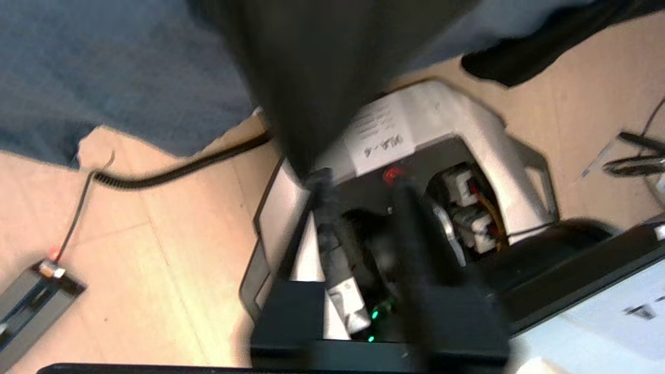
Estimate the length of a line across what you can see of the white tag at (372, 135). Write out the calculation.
Actual size ~ 10.3 cm
Edges: (346, 146), (406, 122)
Size in pixels = sqrt((406 - 346)**2 + (146 - 122)**2) = 65 px
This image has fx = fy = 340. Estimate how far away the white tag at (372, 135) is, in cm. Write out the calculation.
Depth = focal length * actual size / size in pixels = 340 * 10.3 / 65 = 53.9 cm
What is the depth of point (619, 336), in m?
0.157
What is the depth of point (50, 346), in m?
0.720
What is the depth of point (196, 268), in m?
0.759
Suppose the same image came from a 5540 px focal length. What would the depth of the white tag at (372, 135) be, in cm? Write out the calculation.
Depth = focal length * actual size / size in pixels = 5540 * 10.3 / 65 = 877.9 cm
